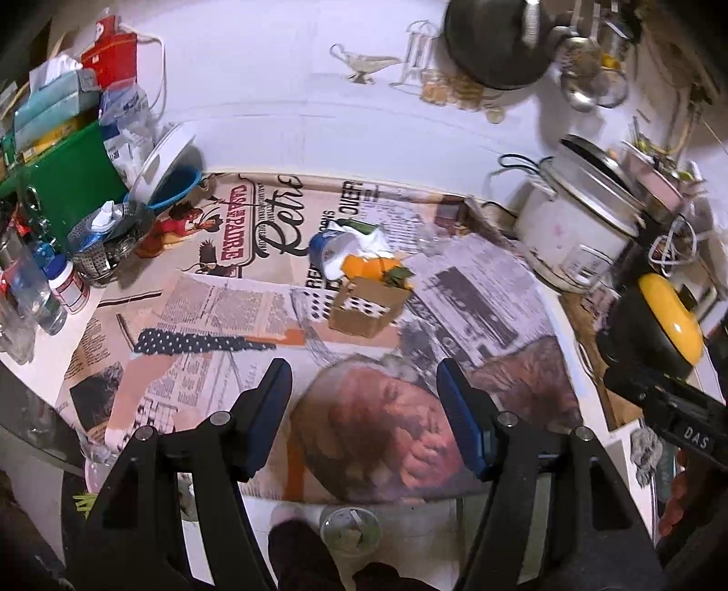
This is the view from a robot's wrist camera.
[INFO] the tipped white-and-blue cup depth: 39.1 cm
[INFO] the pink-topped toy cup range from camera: no pink-topped toy cup in view
[INFO] white rice cooker (x, y): <578, 218>
